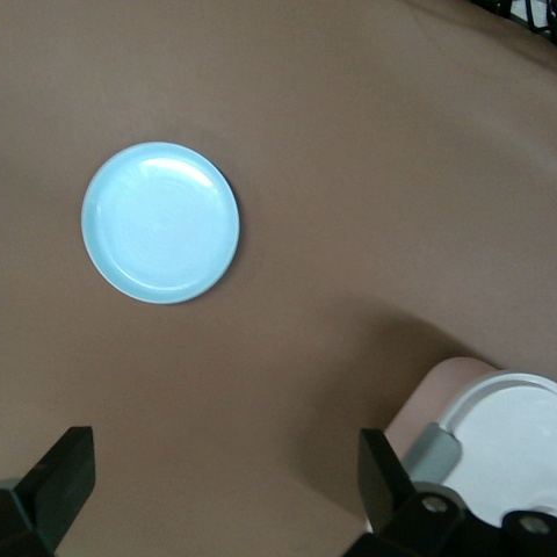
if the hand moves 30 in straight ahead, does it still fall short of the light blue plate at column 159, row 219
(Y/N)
N
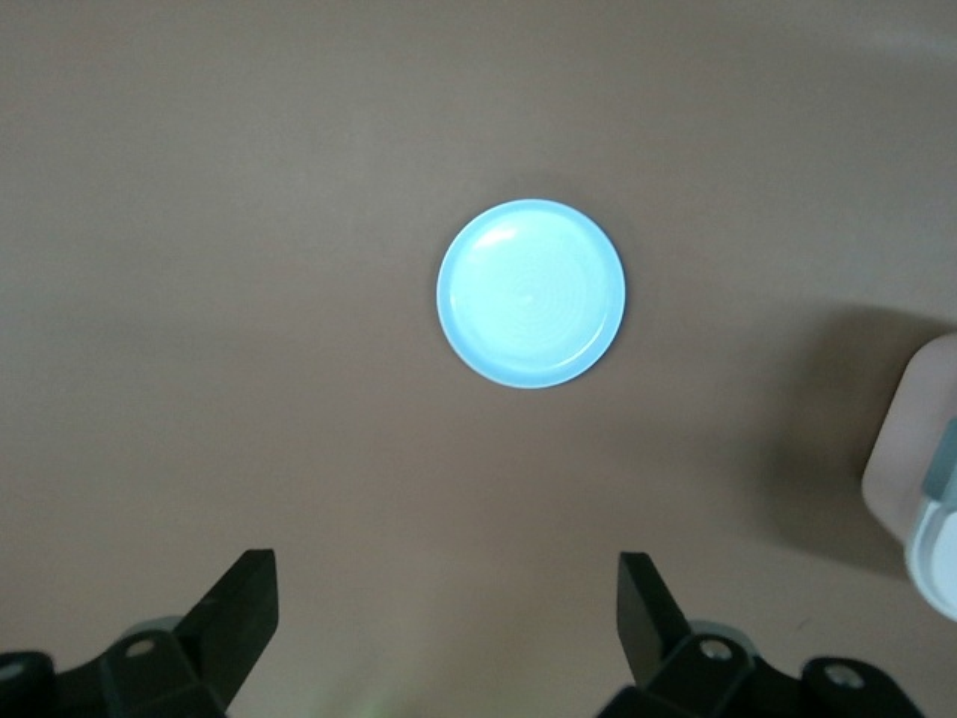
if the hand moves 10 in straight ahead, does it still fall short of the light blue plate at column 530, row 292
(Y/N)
Y
